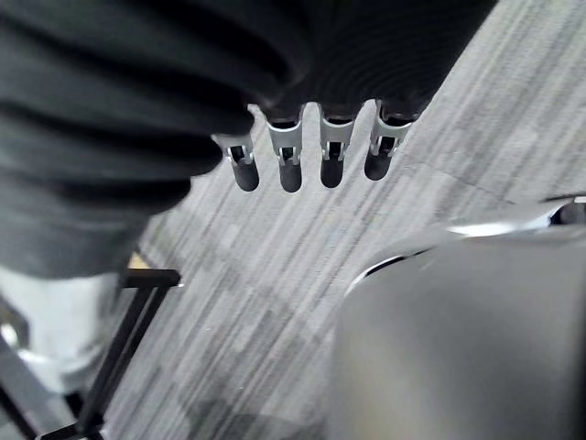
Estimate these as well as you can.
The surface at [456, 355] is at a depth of 11.1 cm.
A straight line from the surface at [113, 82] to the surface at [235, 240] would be 74.4 cm long.
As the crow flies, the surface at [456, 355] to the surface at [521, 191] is 57.5 cm.
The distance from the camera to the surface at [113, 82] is 4.5 cm.
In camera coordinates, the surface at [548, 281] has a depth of 10.9 cm.
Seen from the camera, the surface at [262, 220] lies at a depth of 74.6 cm.
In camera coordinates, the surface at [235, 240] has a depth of 77.8 cm.
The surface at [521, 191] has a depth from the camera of 52.4 cm.
